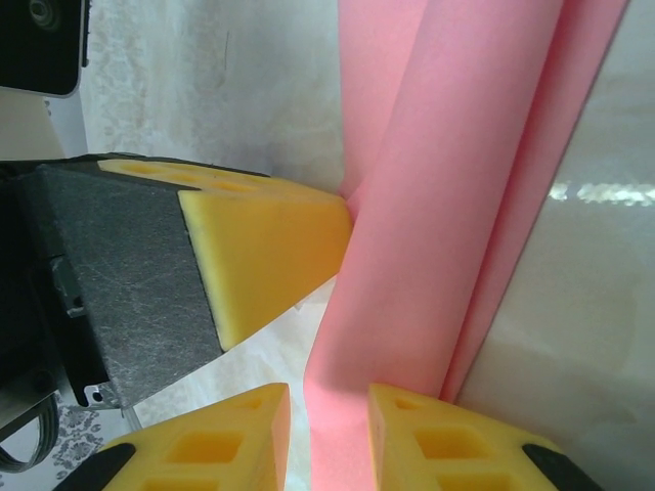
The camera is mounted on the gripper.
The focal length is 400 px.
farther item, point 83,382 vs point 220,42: Point 220,42.
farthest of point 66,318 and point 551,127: Point 66,318.
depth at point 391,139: 2.9 inches.
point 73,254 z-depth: 2.9 inches.
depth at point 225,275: 2.9 inches.
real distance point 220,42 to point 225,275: 4.7 inches.
